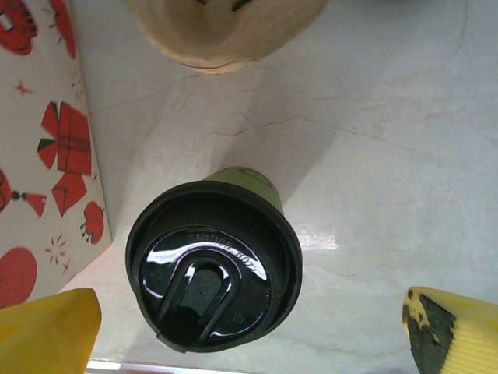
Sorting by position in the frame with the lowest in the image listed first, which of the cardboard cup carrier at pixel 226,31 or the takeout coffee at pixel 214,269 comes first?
the takeout coffee
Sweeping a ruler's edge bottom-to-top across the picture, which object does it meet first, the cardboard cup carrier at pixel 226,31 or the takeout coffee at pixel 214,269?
the takeout coffee
